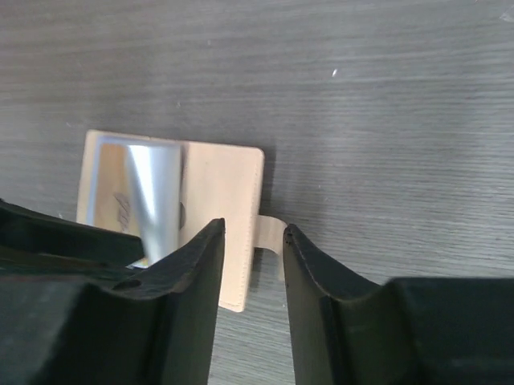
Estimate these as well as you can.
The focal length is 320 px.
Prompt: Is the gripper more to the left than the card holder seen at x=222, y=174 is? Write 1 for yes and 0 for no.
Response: 0

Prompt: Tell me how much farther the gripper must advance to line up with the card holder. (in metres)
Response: about 0.059 m

